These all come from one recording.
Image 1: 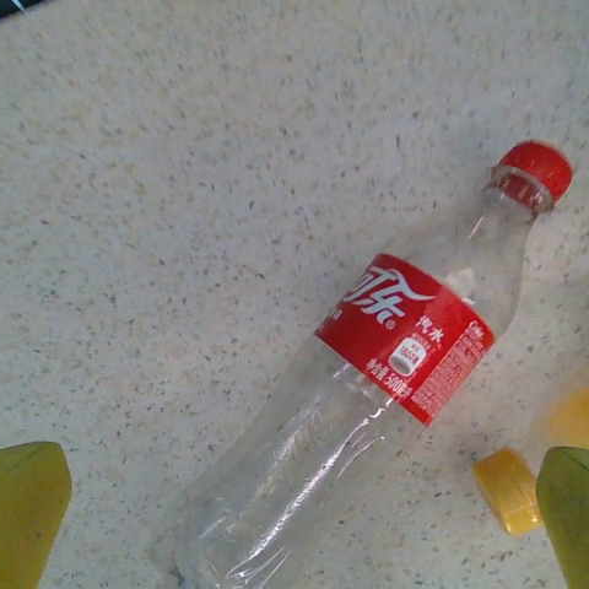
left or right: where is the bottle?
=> right
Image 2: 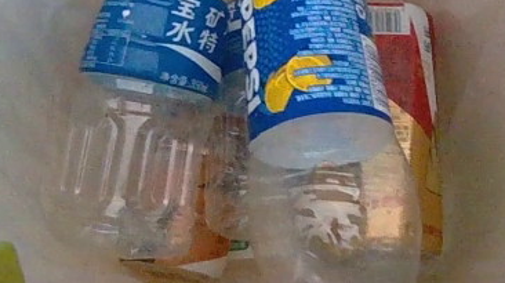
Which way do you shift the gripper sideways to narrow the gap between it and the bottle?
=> left
